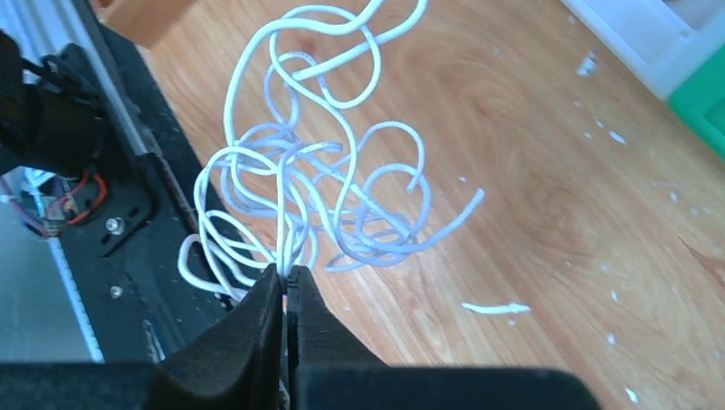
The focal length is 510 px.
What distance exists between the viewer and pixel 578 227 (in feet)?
0.891

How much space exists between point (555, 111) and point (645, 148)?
46 mm

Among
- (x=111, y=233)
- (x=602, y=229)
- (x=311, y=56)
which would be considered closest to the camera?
(x=602, y=229)

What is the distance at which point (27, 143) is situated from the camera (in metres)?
0.334

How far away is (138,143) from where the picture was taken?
400mm

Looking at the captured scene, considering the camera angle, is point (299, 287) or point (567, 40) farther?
point (567, 40)

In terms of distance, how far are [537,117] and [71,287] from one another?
0.374m

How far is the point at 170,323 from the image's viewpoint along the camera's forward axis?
358mm

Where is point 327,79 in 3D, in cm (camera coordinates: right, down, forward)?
(-2.5, -8.4, 34.1)

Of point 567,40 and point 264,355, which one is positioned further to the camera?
point 567,40

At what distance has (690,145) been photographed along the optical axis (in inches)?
10.22

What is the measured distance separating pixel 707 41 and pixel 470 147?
11.6cm

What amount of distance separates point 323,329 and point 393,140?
0.233 m

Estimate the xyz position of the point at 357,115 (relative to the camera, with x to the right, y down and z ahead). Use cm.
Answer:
(-0.4, -5.8, 32.9)

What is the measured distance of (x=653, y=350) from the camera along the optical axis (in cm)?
25.2

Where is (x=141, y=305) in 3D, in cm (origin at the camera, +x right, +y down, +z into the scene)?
(-16.7, 7.6, 36.7)

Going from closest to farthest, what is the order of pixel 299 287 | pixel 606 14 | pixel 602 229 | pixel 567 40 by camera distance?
1. pixel 299 287
2. pixel 606 14
3. pixel 602 229
4. pixel 567 40

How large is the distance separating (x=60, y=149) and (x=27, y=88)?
0.160 ft

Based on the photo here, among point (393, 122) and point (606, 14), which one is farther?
point (393, 122)

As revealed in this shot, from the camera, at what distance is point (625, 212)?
265mm

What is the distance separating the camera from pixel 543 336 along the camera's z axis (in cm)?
27.0

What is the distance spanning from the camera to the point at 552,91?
11.27 inches

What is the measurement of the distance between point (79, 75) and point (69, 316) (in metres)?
0.209
